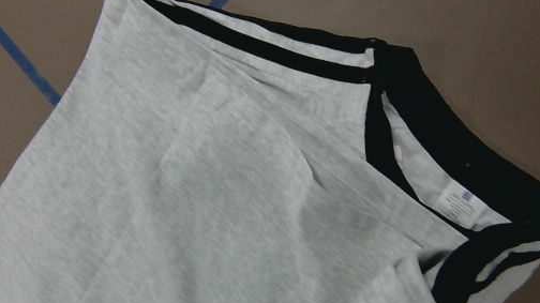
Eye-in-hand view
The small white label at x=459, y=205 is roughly 0.026 meters across.
